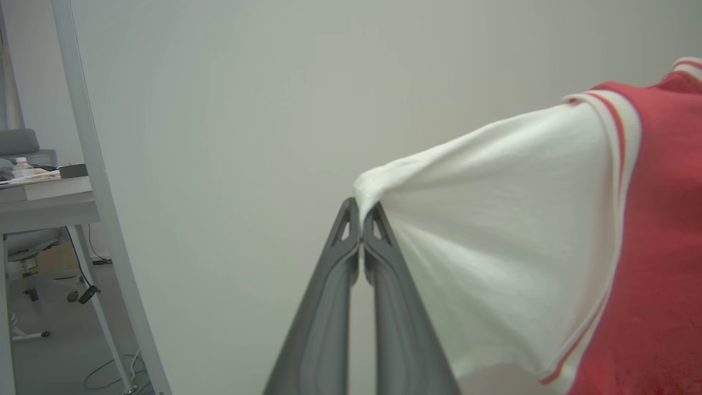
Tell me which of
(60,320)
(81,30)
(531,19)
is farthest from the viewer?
(60,320)

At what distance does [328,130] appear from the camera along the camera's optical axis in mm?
309

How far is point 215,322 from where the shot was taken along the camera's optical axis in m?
0.43

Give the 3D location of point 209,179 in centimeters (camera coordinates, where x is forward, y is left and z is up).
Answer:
(27.8, 14.6, 0.9)

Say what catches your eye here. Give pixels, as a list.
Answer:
- garment [510,235]
- grey metal post [93,181]

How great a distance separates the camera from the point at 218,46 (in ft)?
0.79

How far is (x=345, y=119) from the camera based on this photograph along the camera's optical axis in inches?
12.38

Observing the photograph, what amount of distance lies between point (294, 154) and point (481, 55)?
25.8 cm

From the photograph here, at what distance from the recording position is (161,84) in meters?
0.24

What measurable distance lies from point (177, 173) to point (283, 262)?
0.582 feet

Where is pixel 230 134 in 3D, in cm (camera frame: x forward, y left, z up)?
(26.5, 11.9, 5.3)

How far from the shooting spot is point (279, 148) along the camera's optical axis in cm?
29.2

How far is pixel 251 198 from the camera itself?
316 mm

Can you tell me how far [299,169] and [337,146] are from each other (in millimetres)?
53

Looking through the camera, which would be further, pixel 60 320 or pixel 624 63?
pixel 60 320

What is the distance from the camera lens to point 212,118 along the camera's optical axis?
255 mm

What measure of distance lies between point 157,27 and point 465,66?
1.067ft

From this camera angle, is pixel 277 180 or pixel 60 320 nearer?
pixel 277 180
